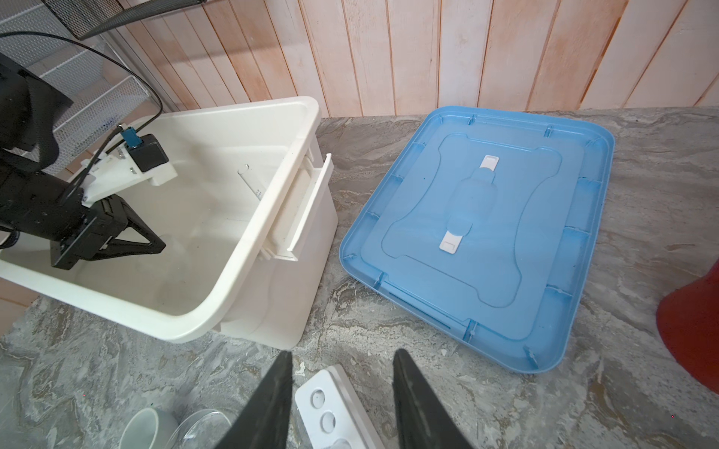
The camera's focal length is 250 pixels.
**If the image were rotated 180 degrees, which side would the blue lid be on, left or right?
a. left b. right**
a

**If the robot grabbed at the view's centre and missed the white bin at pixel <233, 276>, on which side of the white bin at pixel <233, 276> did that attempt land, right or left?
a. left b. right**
b

